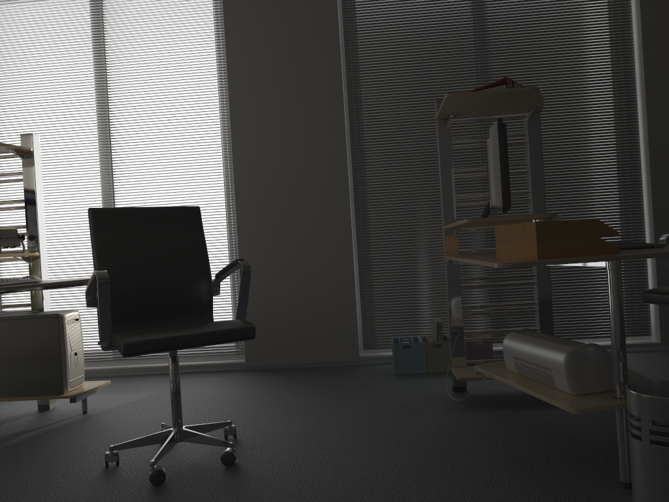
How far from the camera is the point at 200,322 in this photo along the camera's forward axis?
259 centimetres

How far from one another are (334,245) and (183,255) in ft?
5.15

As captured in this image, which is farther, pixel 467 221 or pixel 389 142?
pixel 389 142

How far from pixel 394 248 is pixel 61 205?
2434mm

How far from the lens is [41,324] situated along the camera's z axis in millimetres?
3022

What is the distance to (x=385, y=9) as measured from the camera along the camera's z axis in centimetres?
404

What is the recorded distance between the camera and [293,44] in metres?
4.01

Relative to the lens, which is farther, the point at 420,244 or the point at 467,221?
the point at 420,244

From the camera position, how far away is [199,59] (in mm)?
4153

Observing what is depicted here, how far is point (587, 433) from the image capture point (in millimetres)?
2336

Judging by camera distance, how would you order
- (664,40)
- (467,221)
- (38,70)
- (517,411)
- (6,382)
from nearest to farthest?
(467,221) → (517,411) → (6,382) → (664,40) → (38,70)

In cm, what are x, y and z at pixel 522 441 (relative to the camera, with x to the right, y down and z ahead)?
(74, 75, 229)

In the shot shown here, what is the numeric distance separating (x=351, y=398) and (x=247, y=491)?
1.20 metres

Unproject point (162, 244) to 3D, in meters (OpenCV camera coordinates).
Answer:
(-0.76, -0.03, 2.56)

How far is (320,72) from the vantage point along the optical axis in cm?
400

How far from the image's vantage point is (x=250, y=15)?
4.04m

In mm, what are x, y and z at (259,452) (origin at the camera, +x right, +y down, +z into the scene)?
(-306, 817, 2347)

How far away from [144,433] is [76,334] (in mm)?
768

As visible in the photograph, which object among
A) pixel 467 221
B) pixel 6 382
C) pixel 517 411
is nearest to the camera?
pixel 467 221

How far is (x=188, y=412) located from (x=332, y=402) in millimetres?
752

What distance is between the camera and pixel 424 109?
13.2ft

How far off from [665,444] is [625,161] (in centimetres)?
272

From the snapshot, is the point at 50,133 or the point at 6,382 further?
the point at 50,133
